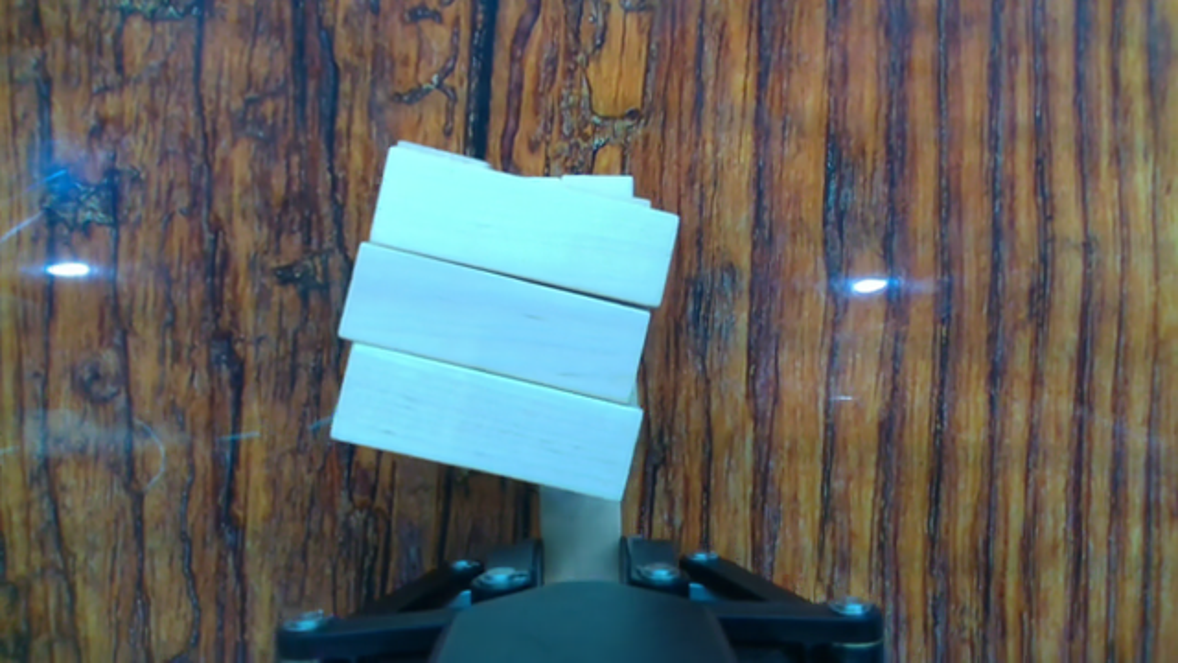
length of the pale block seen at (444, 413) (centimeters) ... 8
